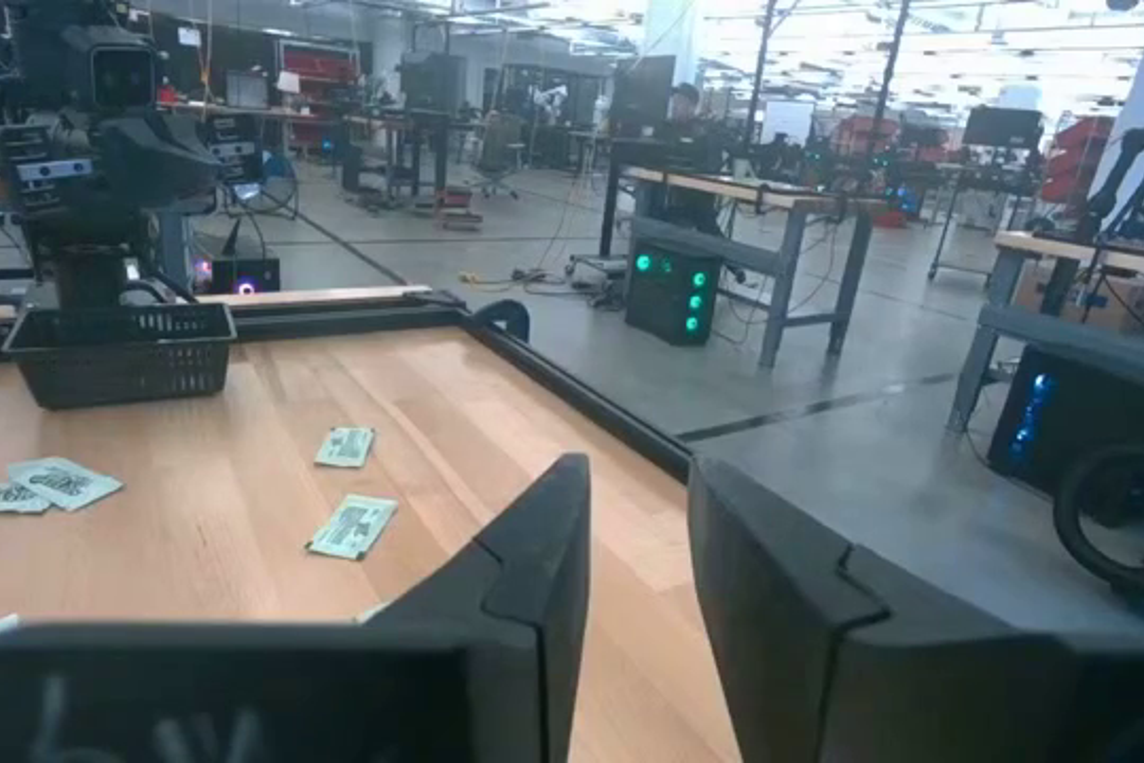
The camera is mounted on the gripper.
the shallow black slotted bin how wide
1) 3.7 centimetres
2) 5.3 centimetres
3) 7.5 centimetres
3
